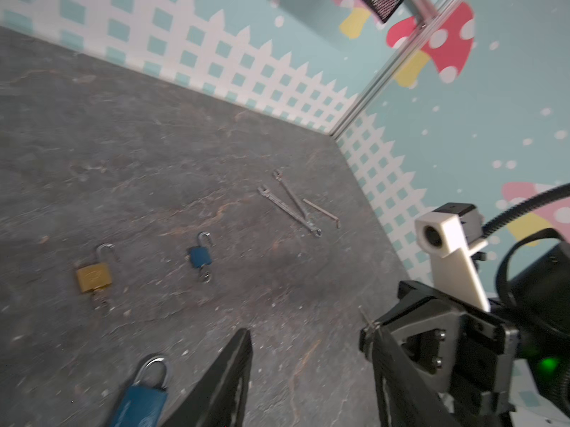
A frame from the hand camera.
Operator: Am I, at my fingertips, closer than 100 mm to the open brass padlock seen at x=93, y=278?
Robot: Nope
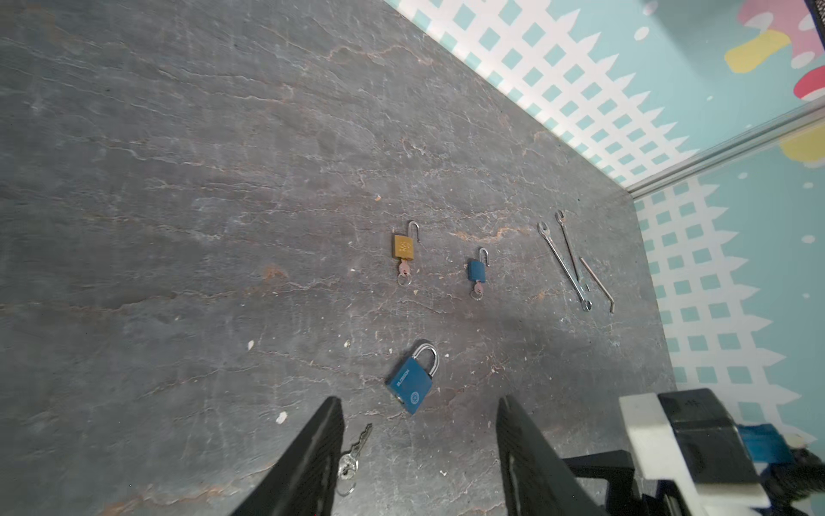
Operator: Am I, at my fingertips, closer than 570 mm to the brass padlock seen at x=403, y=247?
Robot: Yep
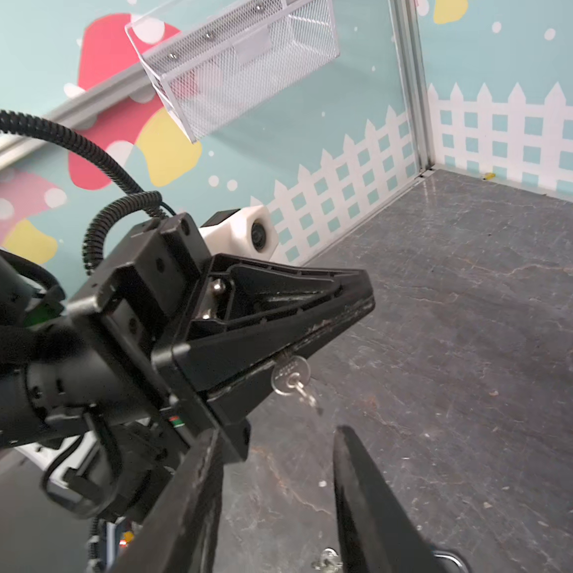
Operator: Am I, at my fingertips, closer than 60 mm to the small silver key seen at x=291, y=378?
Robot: Yep
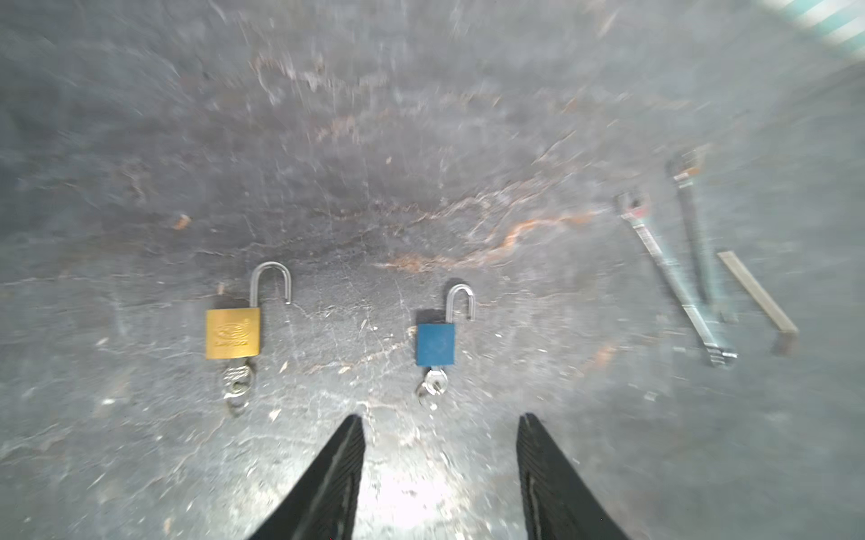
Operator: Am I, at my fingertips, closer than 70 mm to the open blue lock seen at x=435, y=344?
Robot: Nope
